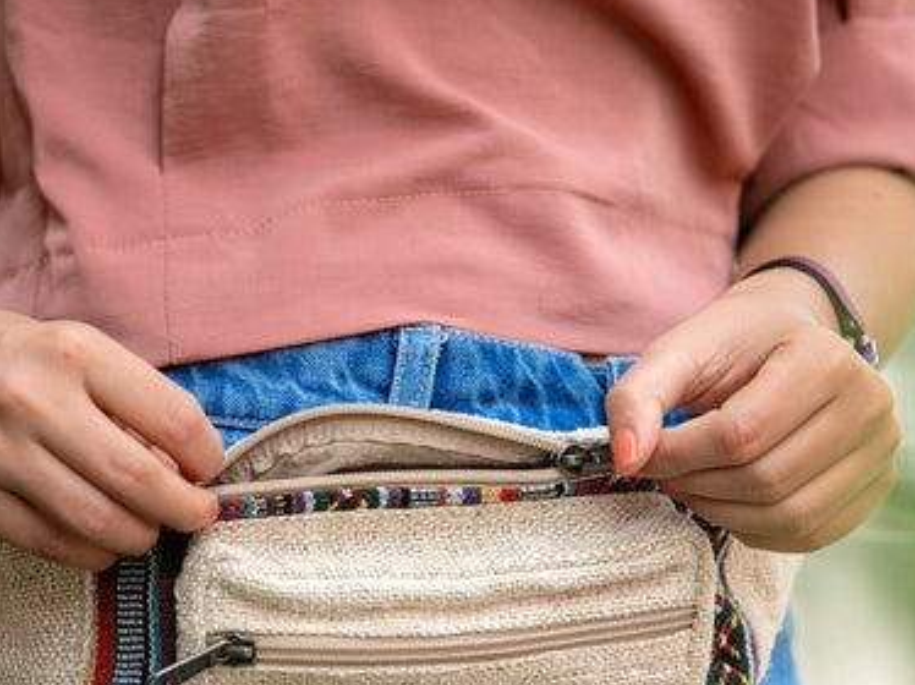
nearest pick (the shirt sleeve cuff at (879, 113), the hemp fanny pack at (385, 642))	hemp fanny pack
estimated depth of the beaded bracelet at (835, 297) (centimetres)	112
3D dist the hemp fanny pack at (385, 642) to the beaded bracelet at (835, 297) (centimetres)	25
